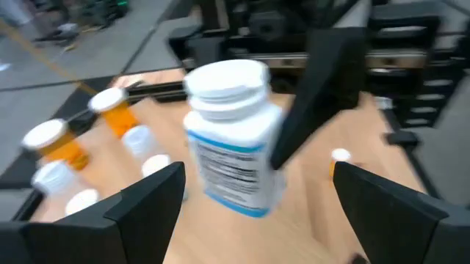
- Which side of the white bottle located at (232, 121), left or right in the image, would need padding to protect it from a sideways knock against the white cap located at (49, 130)?
A) right B) left
- B)
- From the camera, which is not to the left of the other, the white cap located at (49, 130) or the white bottle located at (232, 121)?
A) the white bottle B) the white cap
- A)
- Moving straight at a fixed speed, which of the white cap located at (49, 130) or the white bottle located at (232, 121) would take the camera fewer seconds to touch?
A) the white bottle B) the white cap
- A)
- Would a depth camera at this viewpoint give the white cap located at (49, 130) a lesser depth reading than the white bottle located at (232, 121)?
A) yes B) no
- B)
